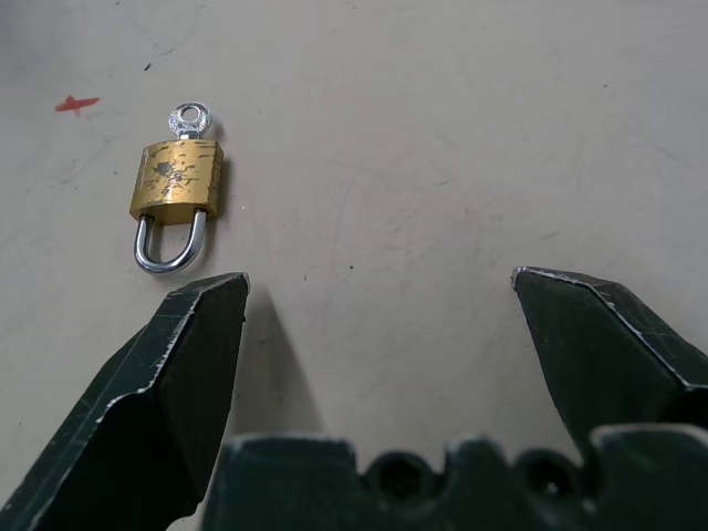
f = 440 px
Depth-wise, the surface at (343,181) or the surface at (197,97): which comes first?
the surface at (343,181)
Give me the range from the camera to the surface at (66,326).
4.6 inches
please estimate depth for the surface at (191,50)
6.7 inches
Seen from the camera, which is farther off, the surface at (305,358) or the surface at (419,64)?
the surface at (419,64)
Is the surface at (594,107) more distant from the camera than 10 inches? Write 1 for yes and 0 for no.
0
I want to know how far the surface at (197,97) is from the surface at (594,107).
5.2 inches
